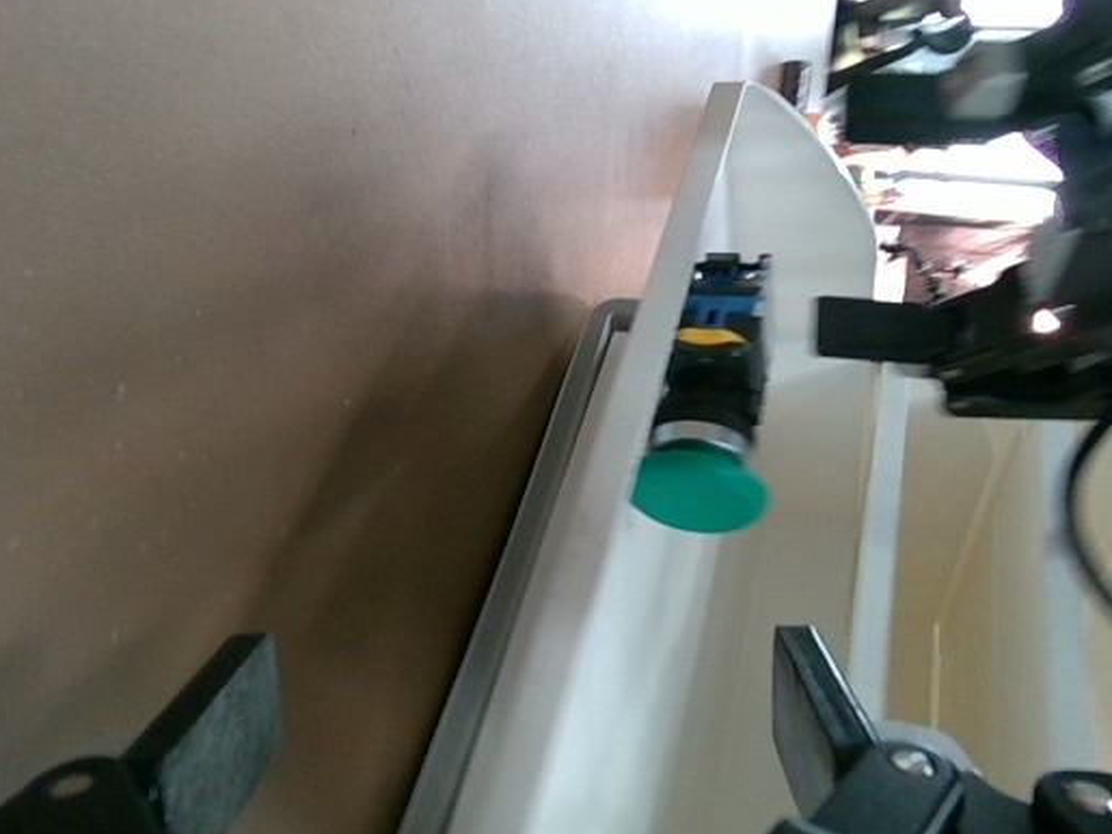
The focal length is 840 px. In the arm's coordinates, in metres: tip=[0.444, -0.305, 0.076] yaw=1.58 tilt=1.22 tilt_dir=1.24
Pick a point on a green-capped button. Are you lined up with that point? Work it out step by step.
Green-capped button: at (707, 428)
Going straight down, the gripper lands at: (201, 557)
Error right in the image ≈ 0.075 m
Error up in the image ≈ 0.012 m
Image right, in the arm's axes = (cos(yaw), sin(yaw)) = (cos(1.58), sin(1.58)) = (-0.009, 1.000)
Image up, in the arm's axes = (-sin(yaw), cos(yaw)) = (-1.000, -0.009)
Move = error right × image right + error up × image up = 0.075 × (-0.009, 1.000) + 0.012 × (-1.000, -0.009) = (-0.013, 0.075) m
Target = tip + move = (0.444, -0.305) + (-0.013, 0.075) = (0.431, -0.230) m
Distance to move = √((-0.013)² + 0.075²) = 0.076 m
Lined up (within 0.02 m)? 0.076 ≥ 0.02, so no
